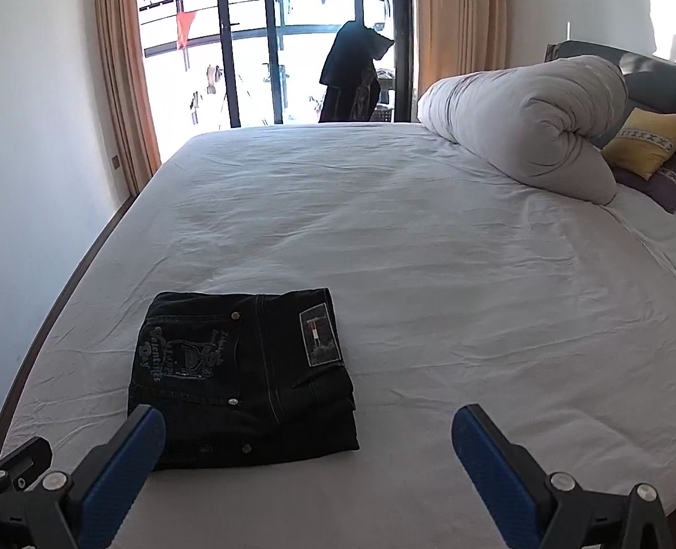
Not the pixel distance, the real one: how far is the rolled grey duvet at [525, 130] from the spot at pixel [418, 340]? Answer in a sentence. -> It's about 79.5 cm.
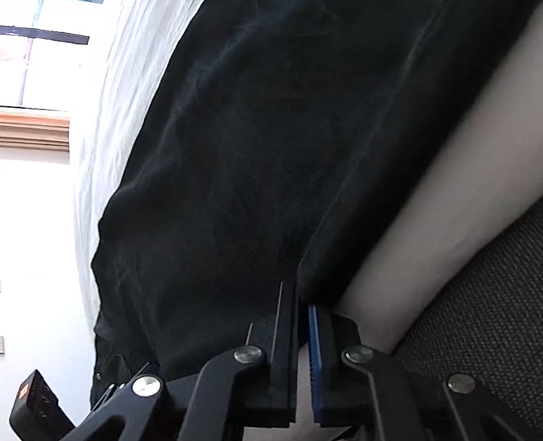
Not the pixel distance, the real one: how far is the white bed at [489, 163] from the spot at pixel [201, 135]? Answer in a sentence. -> It's about 14.3 cm.
